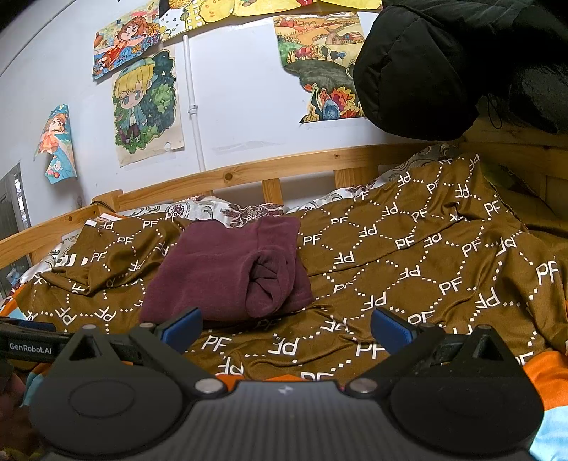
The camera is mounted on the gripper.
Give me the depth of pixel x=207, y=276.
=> I'd say 33.2 centimetres.
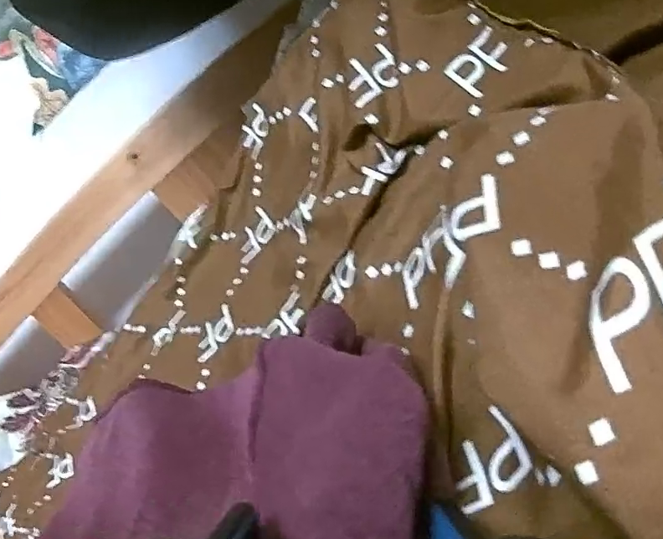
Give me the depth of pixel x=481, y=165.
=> I'd say 17.9 centimetres.
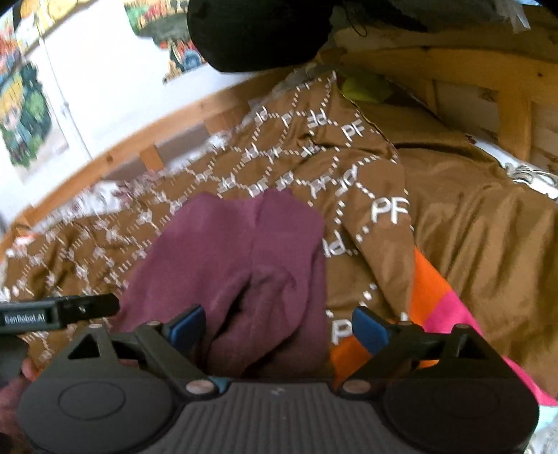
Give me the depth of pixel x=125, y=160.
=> I'd say 61.7 centimetres.
